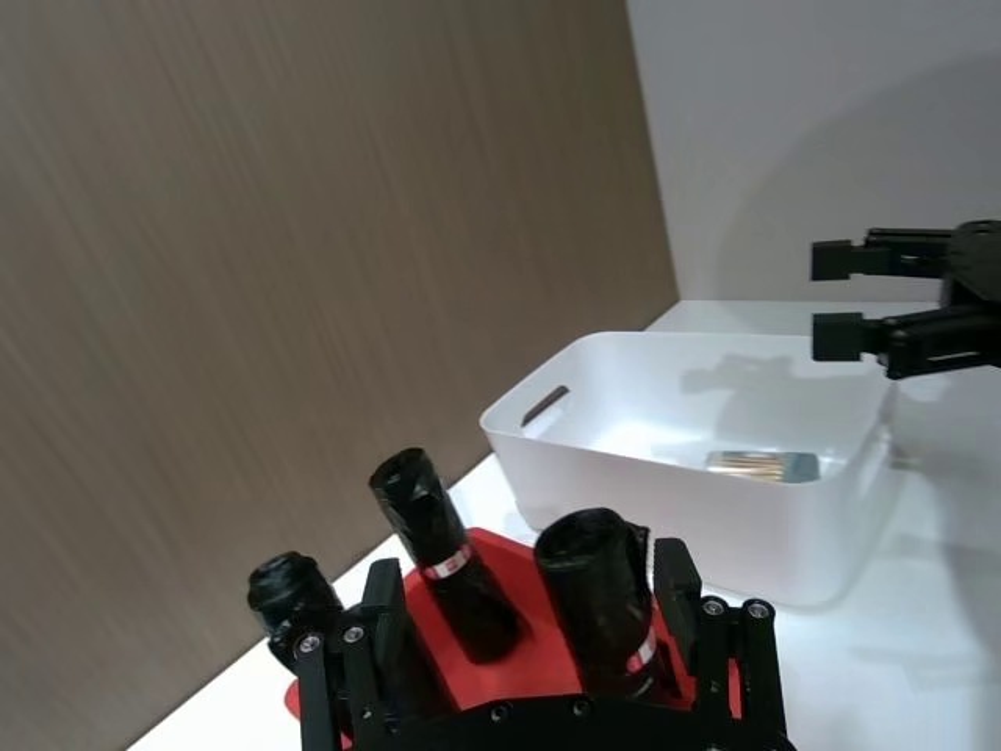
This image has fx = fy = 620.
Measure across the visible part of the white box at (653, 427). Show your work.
True size: about 32.2 cm
Endpoints: (518, 384), (891, 503)
Size in the image = sqrt((891 - 518)^2 + (503 - 384)^2) = 392 px
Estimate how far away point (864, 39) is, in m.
0.64
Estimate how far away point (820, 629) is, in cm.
40.5
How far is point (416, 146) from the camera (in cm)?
60.3
